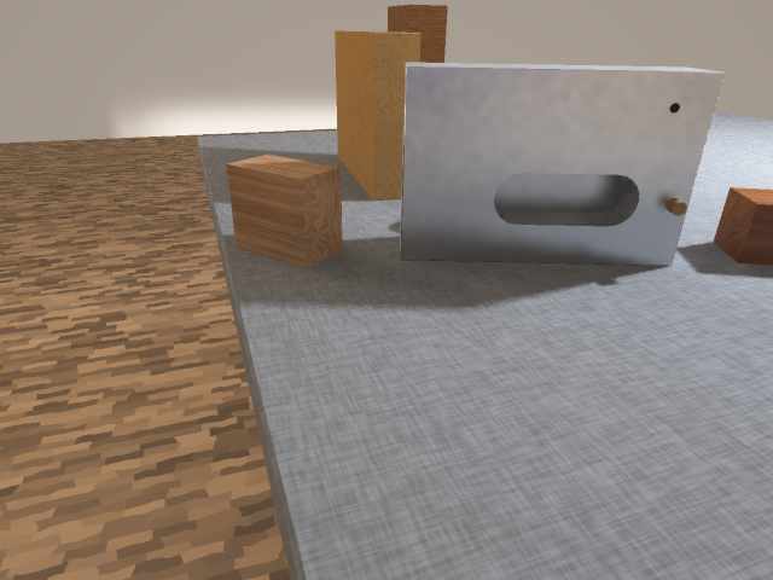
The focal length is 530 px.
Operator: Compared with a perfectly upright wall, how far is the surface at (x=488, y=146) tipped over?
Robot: 0 deg
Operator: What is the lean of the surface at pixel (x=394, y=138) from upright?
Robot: 0 deg
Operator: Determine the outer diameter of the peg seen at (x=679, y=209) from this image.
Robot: 8 mm
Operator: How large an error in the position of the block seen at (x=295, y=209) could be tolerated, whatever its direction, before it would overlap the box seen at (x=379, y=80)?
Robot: 106 mm
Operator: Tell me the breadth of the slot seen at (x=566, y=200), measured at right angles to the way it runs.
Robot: 32 mm
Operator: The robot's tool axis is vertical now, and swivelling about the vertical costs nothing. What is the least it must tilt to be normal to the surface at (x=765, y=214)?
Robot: 90 deg
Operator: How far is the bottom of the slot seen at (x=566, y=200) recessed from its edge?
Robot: 28 mm
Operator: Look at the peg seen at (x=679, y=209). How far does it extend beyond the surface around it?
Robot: 9 mm
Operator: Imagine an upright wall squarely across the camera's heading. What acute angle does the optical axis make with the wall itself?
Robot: 64 deg
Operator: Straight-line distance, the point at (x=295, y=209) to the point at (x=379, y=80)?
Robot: 163 mm
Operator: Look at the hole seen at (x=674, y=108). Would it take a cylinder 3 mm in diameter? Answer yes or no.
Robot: Yes
